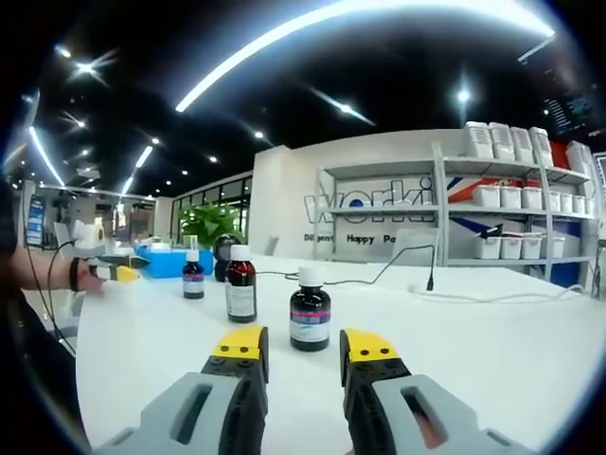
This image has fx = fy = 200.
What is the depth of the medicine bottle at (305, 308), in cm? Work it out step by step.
Real size ~ 4.5 cm
Edge pixels: (289, 308), (330, 310)
Apparent size = sqrt((330 - 289)**2 + (310 - 308)**2) = 41 px
Depth = focal length * real size / apparent size = 200 * 4.5 / 41 = 22.0 cm
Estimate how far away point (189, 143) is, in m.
3.377
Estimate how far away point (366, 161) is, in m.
2.270
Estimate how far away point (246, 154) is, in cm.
391.5
